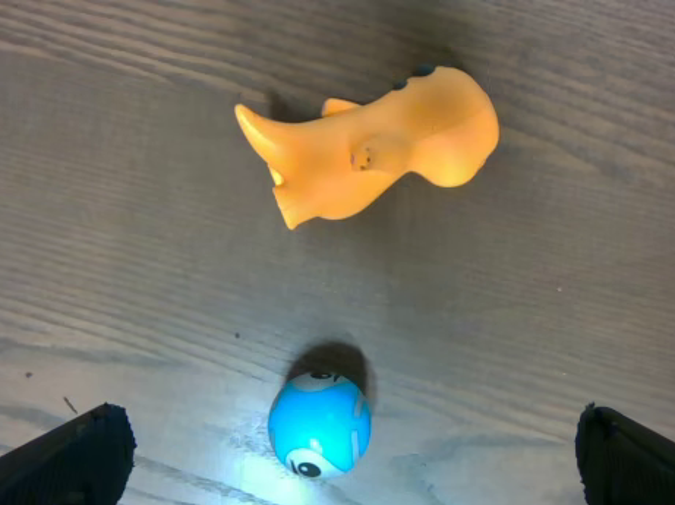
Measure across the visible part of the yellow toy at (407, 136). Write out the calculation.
True span ≈ 13.2 cm
Endpoints: (268, 166), (497, 117)
Span in pixels = √((497 − 268)² + (166 − 117)²) = 234 px
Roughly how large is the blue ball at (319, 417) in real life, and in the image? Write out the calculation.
True span ≈ 5.5 cm
Endpoints: (319, 372), (319, 477)
Span in pixels = 477 − 372 = 105 px
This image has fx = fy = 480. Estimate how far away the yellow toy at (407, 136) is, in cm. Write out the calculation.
Distance from the camera = focal length × true span / span in pixels = 480 × 13.2 / 234 = 27.1 cm
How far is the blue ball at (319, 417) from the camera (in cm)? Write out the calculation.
Distance from the camera = focal length × true span / span in pixels = 480 × 5.5 / 105 = 25.1 cm
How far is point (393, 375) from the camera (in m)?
0.31
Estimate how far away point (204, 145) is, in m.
0.32
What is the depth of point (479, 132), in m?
0.27
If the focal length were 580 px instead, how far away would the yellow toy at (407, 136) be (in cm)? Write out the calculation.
Distance from the camera = focal length × true span / span in pixels = 580 × 13.2 / 234 = 32.7 cm
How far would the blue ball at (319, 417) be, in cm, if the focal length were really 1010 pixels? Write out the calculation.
Distance from the camera = focal length × true span / span in pixels = 1010 × 5.5 / 105 = 52.9 cm
